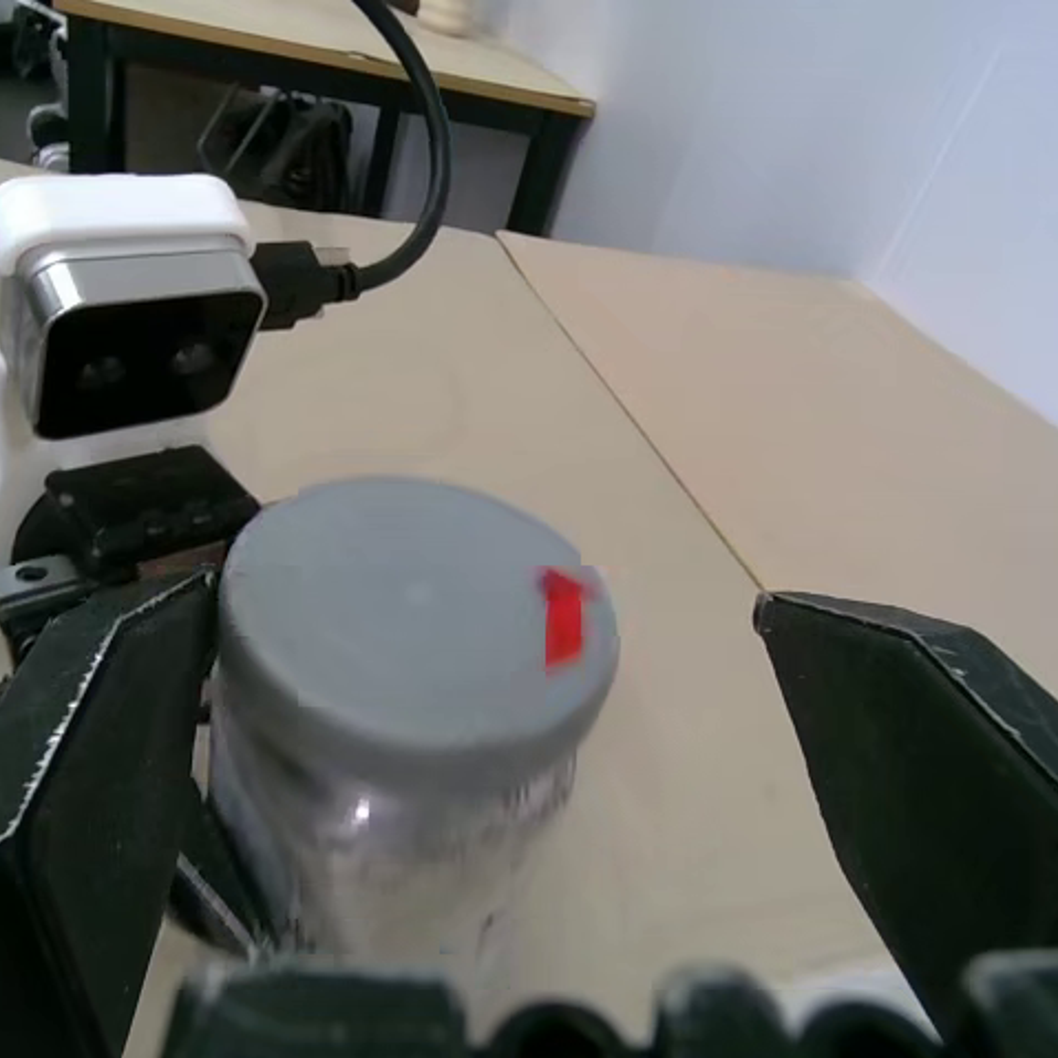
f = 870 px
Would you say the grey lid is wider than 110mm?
Nope.
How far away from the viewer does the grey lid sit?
103mm.
